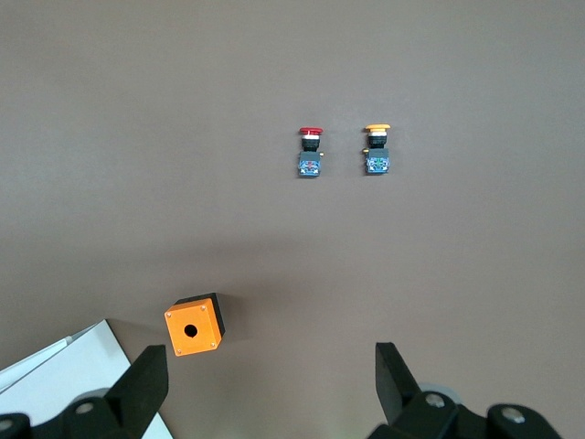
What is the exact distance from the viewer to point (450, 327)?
0.623 metres

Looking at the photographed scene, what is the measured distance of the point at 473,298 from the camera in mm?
614

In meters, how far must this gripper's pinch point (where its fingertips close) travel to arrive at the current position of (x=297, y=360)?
0.515

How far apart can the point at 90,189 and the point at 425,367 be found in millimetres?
672

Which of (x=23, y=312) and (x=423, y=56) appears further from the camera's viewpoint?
(x=23, y=312)

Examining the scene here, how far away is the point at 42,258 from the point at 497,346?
2.724ft

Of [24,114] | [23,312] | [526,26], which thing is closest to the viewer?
[526,26]

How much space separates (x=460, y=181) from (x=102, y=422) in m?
0.606

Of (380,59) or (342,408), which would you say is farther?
(342,408)

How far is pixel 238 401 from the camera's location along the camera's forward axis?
65.4 centimetres

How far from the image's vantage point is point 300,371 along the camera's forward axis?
0.643 metres

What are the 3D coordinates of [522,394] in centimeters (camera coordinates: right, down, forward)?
(41.2, 31.4, 63.3)

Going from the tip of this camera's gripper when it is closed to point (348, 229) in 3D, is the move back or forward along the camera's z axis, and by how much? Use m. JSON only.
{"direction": "forward", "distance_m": 0.443}

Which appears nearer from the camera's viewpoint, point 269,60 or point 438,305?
point 269,60

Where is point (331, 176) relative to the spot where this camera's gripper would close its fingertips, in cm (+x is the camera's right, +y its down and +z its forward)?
(7.2, -13.5, 43.3)

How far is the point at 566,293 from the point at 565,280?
2.3 cm

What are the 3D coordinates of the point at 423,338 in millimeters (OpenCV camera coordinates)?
(230, 210, 627)

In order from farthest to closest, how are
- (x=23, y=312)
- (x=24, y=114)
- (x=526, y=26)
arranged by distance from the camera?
1. (x=23, y=312)
2. (x=24, y=114)
3. (x=526, y=26)

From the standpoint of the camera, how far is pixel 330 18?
1.852ft

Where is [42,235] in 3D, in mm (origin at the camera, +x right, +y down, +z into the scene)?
(-451, 26, 626)

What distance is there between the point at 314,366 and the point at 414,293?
222mm

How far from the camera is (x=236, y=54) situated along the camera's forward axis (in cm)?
57.7

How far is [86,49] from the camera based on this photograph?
58.4 cm

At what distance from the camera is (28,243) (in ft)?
2.063

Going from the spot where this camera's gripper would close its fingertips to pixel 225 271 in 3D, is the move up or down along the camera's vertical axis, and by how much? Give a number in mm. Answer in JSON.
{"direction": "down", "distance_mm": 29}

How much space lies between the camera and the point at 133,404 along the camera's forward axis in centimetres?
11.9

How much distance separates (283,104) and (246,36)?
12.5 centimetres
